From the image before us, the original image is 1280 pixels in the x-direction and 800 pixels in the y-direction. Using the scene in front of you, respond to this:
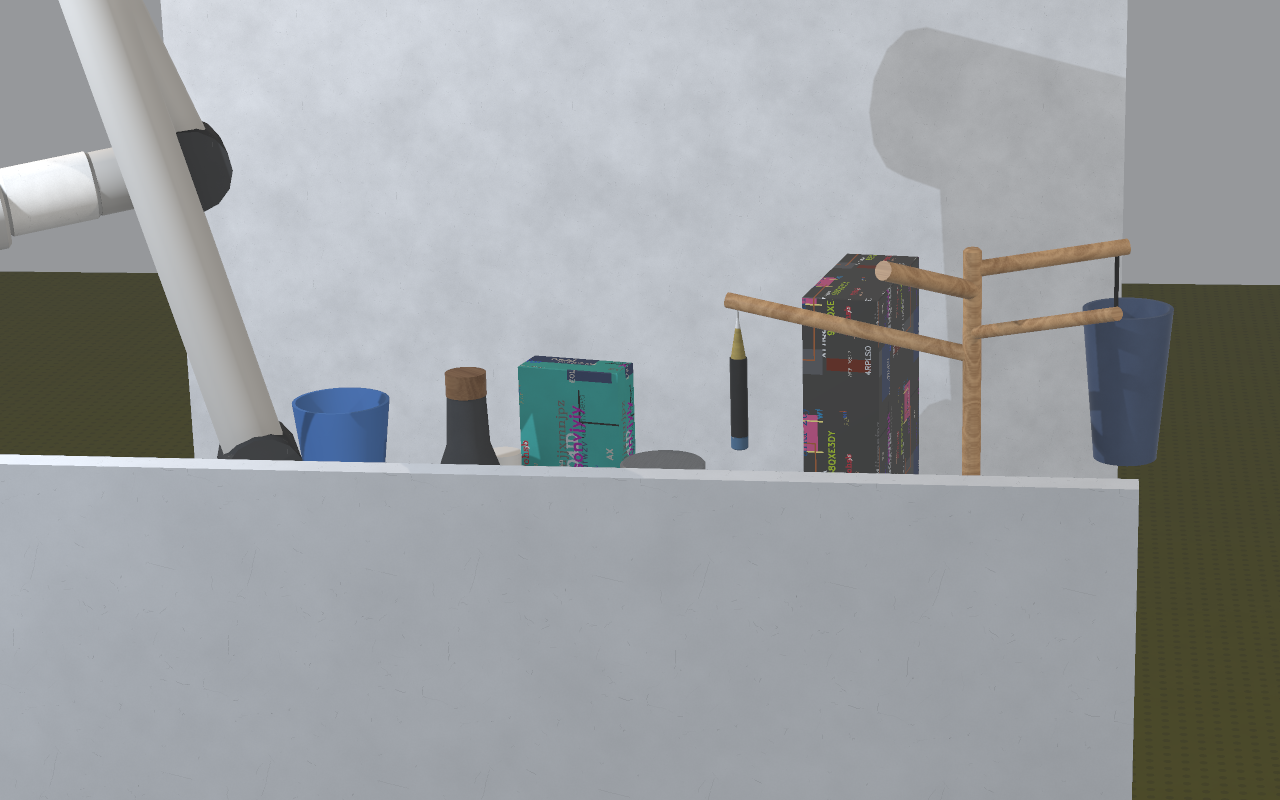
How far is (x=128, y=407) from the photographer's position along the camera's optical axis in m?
5.856

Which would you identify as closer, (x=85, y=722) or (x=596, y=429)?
(x=85, y=722)

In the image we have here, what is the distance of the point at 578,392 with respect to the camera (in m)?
2.296

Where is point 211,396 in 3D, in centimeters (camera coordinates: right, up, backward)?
(-32.1, 0.3, -207.6)

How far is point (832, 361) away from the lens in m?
2.274

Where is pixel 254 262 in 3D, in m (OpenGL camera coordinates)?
(-0.384, 0.137, -2.761)

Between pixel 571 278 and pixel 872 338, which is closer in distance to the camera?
pixel 872 338

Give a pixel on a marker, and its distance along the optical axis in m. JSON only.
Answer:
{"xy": [739, 393], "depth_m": 2.066}

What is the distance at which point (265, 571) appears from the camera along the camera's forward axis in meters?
1.709

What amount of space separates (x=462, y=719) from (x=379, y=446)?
2.296 ft

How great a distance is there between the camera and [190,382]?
2.807 m

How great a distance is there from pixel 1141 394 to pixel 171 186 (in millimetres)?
723

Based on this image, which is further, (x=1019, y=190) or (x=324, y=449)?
(x=1019, y=190)

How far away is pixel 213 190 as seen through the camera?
80.66 inches

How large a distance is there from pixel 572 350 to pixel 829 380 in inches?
19.95

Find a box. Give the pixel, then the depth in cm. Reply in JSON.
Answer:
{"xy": [861, 374], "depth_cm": 227.0}

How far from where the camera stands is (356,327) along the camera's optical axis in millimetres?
2763

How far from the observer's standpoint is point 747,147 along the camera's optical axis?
2.650 meters

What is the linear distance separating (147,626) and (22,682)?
9.5 centimetres
